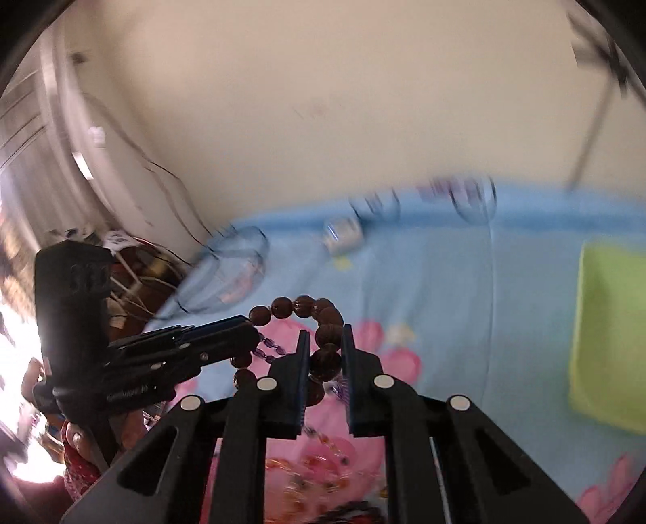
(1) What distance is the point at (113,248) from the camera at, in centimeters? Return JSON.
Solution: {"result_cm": 61.0}
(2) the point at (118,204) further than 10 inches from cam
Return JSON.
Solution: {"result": true}
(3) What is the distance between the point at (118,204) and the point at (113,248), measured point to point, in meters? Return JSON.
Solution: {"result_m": 0.172}
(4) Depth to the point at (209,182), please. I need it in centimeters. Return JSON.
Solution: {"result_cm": 57.9}
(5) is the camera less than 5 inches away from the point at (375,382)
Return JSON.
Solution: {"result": true}
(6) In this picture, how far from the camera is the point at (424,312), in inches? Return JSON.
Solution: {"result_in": 9.4}
